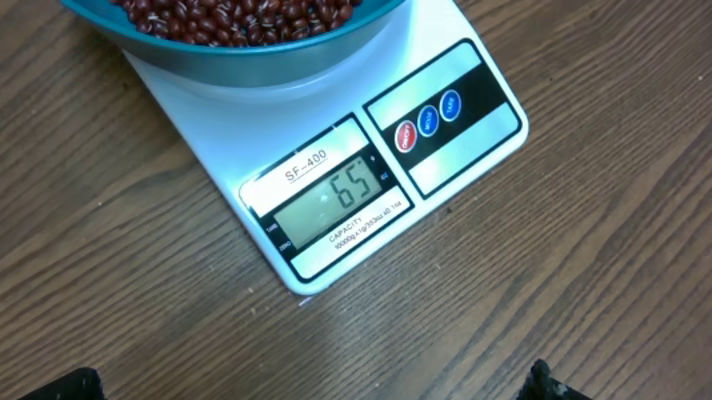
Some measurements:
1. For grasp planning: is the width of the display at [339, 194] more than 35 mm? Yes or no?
no
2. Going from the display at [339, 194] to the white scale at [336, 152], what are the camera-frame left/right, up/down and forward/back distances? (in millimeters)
1 mm left, 20 mm up, 1 mm back
